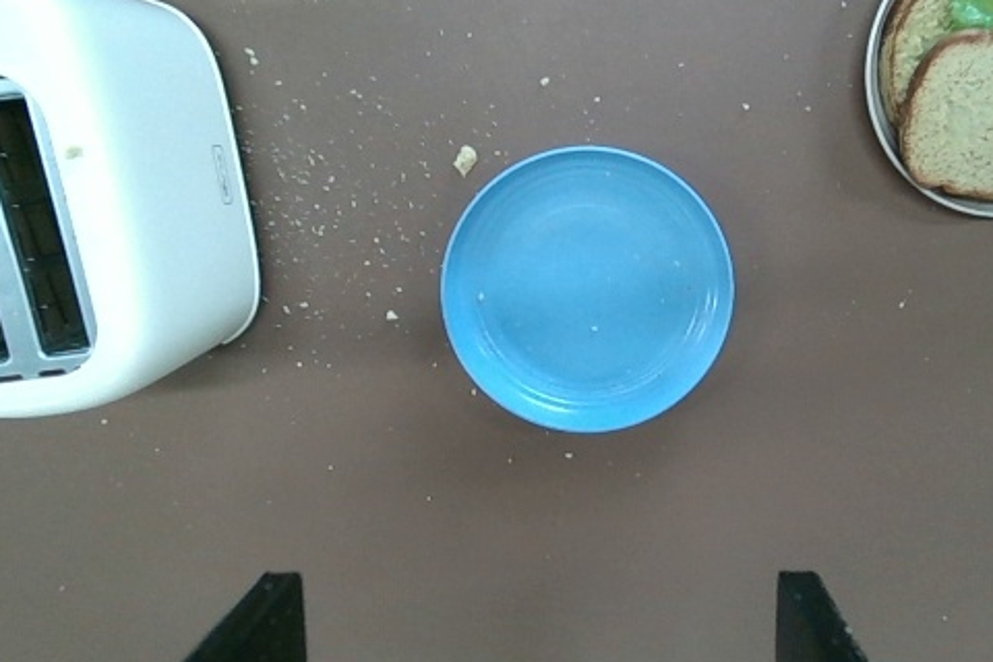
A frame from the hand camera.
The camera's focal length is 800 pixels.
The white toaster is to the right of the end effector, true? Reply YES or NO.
NO

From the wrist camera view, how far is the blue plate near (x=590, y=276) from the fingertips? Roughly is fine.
around 0.40 m

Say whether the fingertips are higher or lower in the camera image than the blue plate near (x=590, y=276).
lower

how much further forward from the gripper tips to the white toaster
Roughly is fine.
around 0.23 m

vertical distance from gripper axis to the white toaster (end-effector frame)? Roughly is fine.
up by 0.06 m

